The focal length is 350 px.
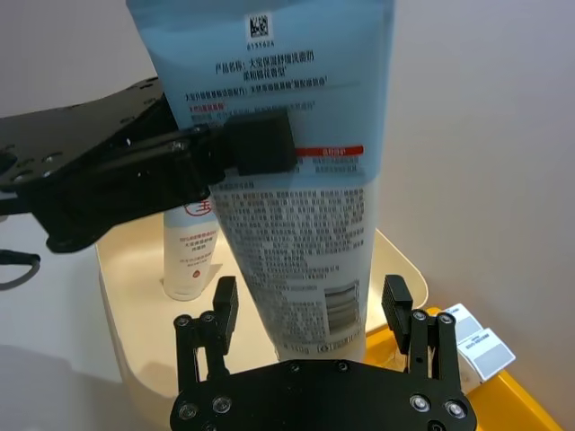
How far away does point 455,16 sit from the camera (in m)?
0.37

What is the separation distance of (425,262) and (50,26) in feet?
2.18

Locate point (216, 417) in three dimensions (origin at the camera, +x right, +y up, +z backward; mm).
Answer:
(-22, -62, -108)

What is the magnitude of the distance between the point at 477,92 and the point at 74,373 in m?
0.48

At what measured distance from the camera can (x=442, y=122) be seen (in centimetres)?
39.8

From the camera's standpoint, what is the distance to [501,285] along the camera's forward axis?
1.198ft

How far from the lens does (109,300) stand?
300 millimetres

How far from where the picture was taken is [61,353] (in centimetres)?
33.2

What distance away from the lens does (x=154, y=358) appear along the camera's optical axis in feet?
1.15

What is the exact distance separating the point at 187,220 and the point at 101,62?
1.464ft

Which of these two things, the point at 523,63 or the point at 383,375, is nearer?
the point at 383,375

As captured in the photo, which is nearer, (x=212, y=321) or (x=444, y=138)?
(x=212, y=321)

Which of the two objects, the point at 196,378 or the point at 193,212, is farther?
the point at 193,212

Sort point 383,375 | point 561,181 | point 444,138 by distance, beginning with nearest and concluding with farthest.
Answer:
point 383,375 < point 561,181 < point 444,138

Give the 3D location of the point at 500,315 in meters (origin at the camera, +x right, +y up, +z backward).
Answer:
(0.223, -0.106, -0.369)

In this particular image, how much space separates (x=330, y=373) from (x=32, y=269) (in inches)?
16.15

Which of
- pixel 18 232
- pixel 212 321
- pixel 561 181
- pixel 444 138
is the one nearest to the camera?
pixel 212 321

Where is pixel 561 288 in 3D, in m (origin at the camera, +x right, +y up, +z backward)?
(0.250, -0.067, -0.321)

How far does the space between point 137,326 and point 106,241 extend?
4.24 inches

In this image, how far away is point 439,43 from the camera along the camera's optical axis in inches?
15.27

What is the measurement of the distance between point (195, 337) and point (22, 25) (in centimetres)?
64.7

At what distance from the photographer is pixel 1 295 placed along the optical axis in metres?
0.36

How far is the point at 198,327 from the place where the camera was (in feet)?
0.48
